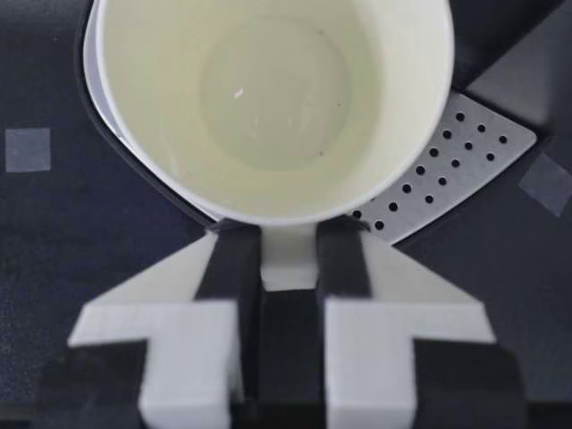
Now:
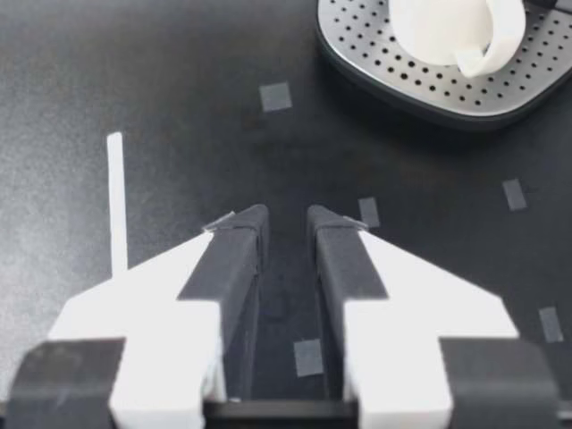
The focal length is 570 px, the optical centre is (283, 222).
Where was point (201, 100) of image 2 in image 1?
out of view
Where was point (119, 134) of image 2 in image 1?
out of view
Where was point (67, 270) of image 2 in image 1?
out of view
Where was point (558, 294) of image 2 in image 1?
out of view
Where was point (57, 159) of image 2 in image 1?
out of view
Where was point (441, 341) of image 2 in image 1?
on the gripper
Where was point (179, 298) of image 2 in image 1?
on the gripper
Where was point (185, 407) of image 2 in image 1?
on the gripper
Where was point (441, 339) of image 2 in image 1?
on the gripper
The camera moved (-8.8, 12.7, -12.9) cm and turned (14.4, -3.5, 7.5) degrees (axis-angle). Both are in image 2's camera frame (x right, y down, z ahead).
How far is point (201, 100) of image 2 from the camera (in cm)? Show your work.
In image 1: out of view, so can't triangulate
Depth by eye ≈ 37.4 cm
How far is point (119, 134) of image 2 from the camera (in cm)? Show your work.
In image 1: out of view, so can't triangulate
Depth by eye ≈ 36.9 cm
